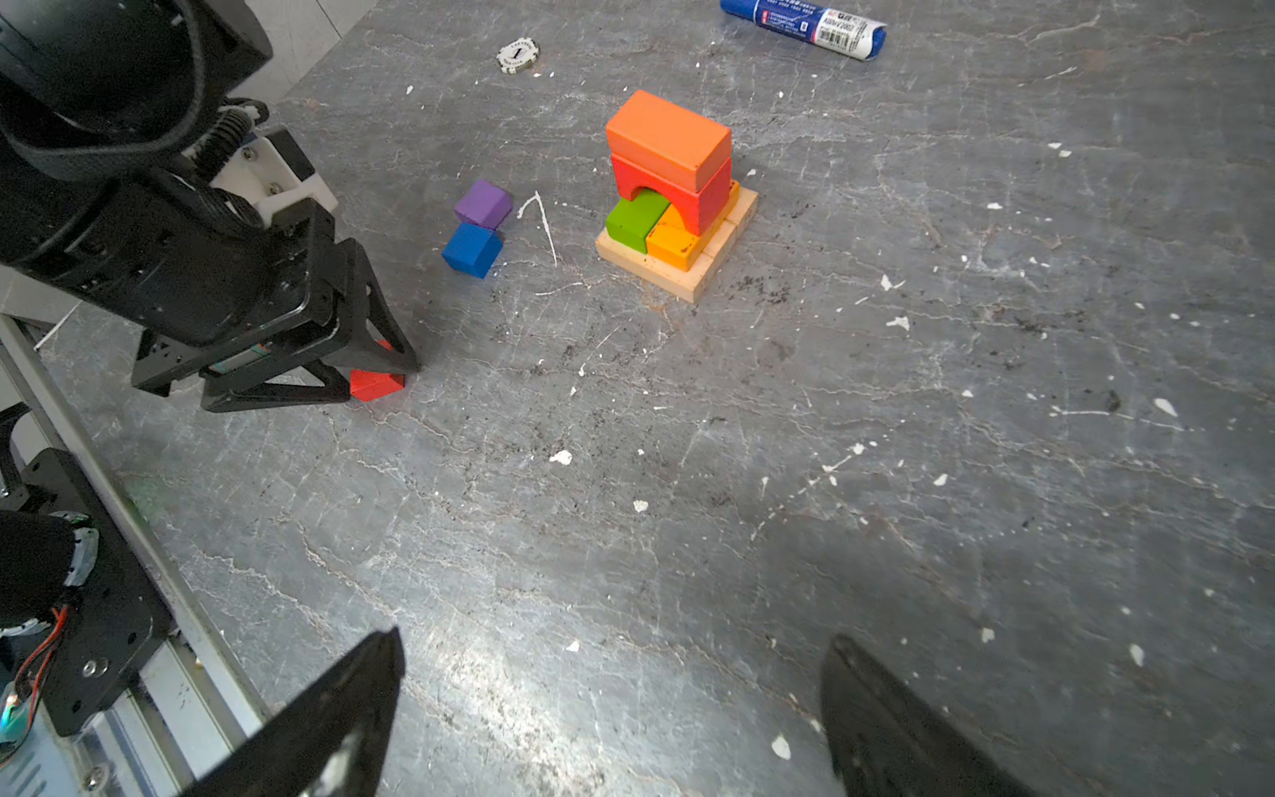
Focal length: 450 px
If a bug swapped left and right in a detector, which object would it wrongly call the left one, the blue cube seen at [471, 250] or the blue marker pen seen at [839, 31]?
the blue marker pen
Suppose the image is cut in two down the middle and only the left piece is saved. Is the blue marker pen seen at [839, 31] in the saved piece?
no
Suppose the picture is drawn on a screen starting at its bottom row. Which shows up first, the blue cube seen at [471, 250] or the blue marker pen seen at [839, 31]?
the blue cube
